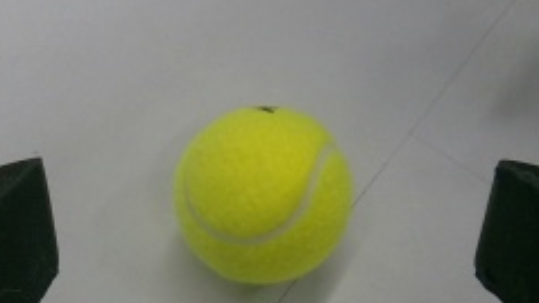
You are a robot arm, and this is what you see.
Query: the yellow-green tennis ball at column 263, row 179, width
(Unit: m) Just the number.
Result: 0.060
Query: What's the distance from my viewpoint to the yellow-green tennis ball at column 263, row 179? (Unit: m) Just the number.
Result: 0.155
